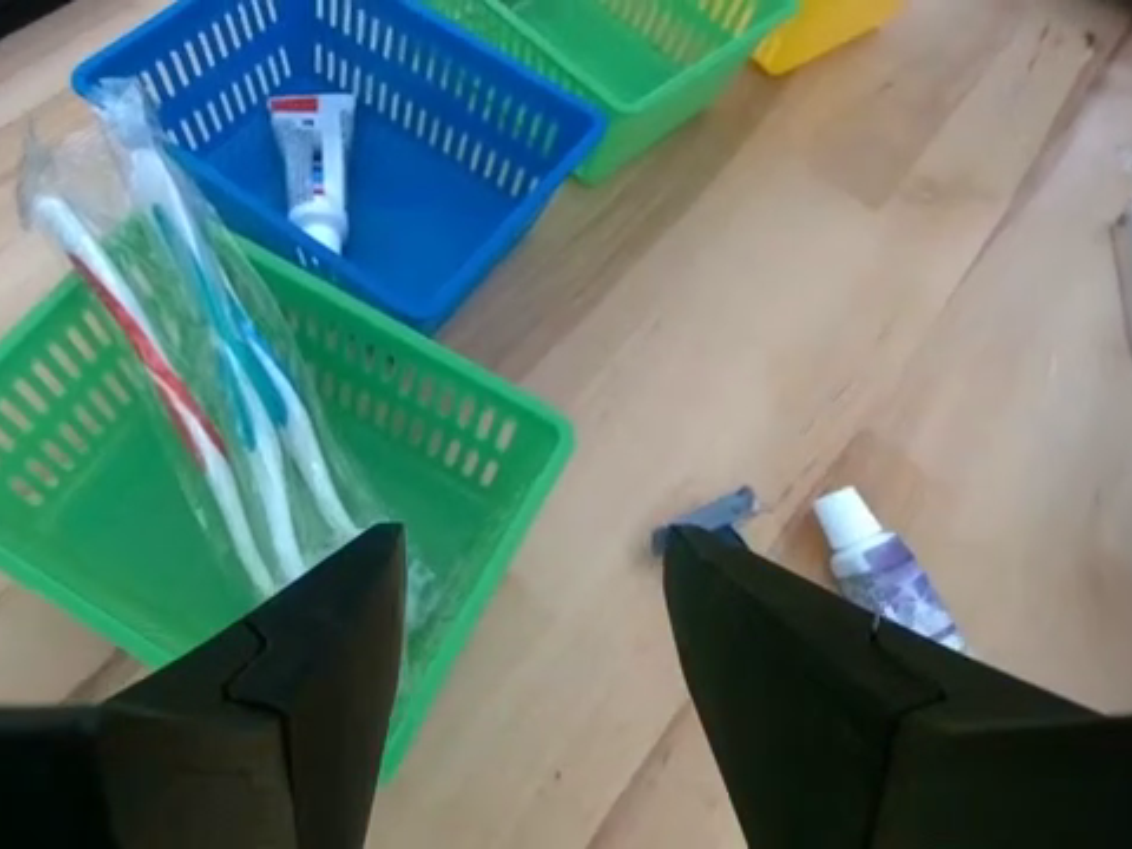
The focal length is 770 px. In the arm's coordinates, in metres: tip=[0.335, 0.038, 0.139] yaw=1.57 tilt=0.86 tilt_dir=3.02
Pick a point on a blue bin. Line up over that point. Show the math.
Blue bin: at (395, 130)
Where the gripper would land: (437, 717)
Offset right in the image ≈ -0.026 m
Offset up in the image ≈ 0.234 m
Image right, in the arm's axes = (cos(yaw), sin(yaw)) = (cos(1.57), sin(1.57)) = (0.001, 1.000)
Image up, in the arm's axes = (-sin(yaw), cos(yaw)) = (-1.000, 0.001)
Move = offset right × image right + offset up × image up = -0.026 × (0.001, 1.000) + 0.234 × (-1.000, 0.001) = (-0.234, -0.026) m
New position = tip + move = (0.335, 0.038) + (-0.234, -0.026) = (0.101, 0.012) m
Length of the move = √((-0.234)² + (-0.026)²) = 0.235 m
Lined up before the move (within 0.02 m)? 0.235 ≥ 0.02, so no
